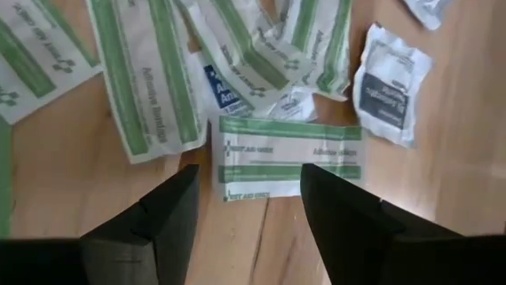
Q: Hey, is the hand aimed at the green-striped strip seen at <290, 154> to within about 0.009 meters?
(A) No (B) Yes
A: A
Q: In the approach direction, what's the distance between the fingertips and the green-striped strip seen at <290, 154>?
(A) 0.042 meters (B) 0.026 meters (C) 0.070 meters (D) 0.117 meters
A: B
